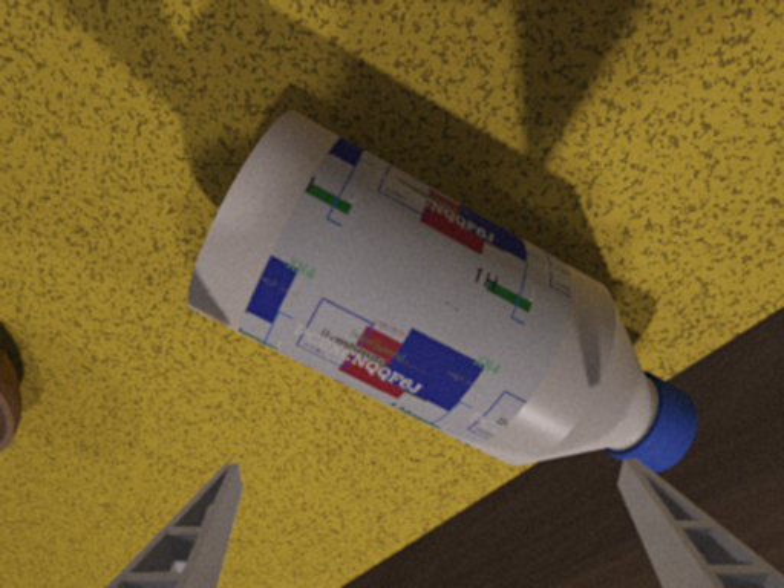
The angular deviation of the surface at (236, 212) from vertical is 59°.
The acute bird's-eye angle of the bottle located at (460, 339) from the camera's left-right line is 28°.
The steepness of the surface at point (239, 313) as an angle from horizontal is 18°.
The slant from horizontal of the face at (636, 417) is 44°.
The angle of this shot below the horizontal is 57°.
